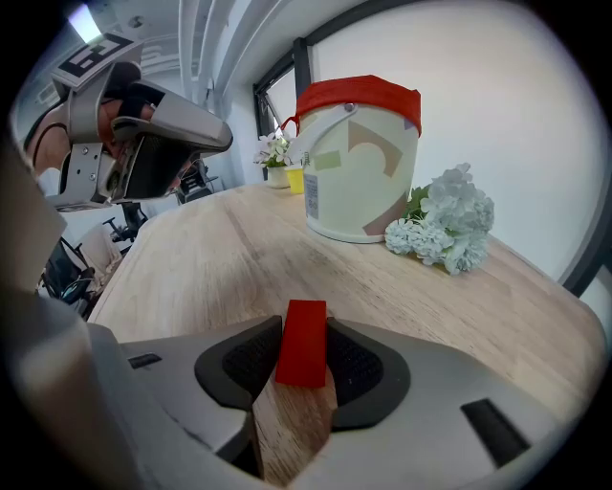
The distance from the camera to the red block at pixel (303, 344) comes out to 4 inches.
The distance from the camera to the spot at (336, 311) is 5 inches.
Of the pair the container at pixel (360, 172) and the spot at (270, 259), the one farther out is the spot at (270, 259).
The picture puts the spot at (304, 182) at a depth of 8 inches.
The spot at (210, 293) appears at a camera distance of 5 inches.
Seen from the camera, the spot at (241, 177) lies at a depth of 66 inches.
The range from the camera to the spot at (287, 264) is 7 inches.
The spot at (377, 251) has a depth from the camera of 7 inches.
